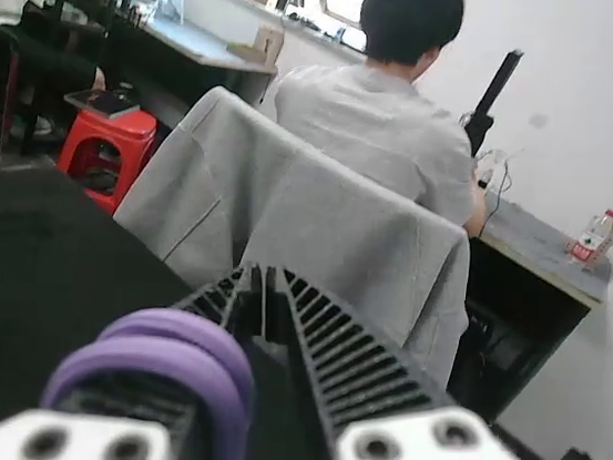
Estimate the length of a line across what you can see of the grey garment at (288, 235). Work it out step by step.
True span ~ 54.4 cm
Edge pixels: (154, 156), (459, 335)
Span in the image = sqrt((459 - 154)**2 + (335 - 156)**2) = 354 px
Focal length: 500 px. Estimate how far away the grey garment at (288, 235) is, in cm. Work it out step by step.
Depth = focal length * true span / span in the image = 500 * 54.4 / 354 = 76.8 cm
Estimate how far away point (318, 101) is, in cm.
95.3
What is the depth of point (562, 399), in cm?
176.7
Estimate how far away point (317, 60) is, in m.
2.558
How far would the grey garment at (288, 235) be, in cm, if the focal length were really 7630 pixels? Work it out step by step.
Depth = focal length * true span / span in the image = 7630 * 54.4 / 354 = 1172.5 cm
